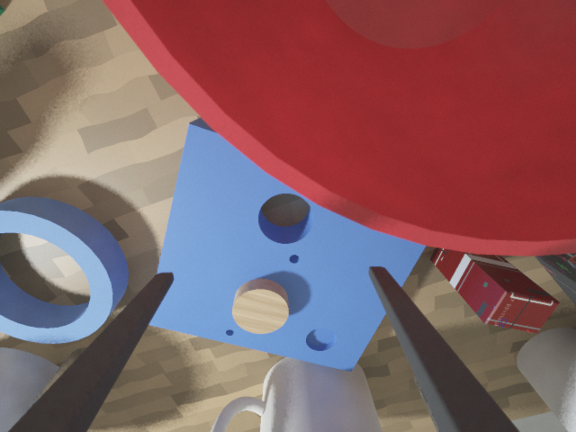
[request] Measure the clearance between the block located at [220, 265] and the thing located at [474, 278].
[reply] About 1 in.
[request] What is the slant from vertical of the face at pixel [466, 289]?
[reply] About 0 degrees.
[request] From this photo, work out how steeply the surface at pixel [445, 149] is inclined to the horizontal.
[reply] About 65 degrees.
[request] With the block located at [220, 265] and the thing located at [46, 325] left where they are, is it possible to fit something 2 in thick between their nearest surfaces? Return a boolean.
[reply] False
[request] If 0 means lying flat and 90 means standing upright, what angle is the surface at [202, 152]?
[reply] About 0 degrees.
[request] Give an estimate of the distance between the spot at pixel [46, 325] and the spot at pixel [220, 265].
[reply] About 5 in.
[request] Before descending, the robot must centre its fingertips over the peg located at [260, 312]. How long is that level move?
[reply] About 3 in.
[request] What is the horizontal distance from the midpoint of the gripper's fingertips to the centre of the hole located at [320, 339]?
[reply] About 4 in.
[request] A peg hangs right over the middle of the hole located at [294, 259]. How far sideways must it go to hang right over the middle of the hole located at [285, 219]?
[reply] About 1 in.
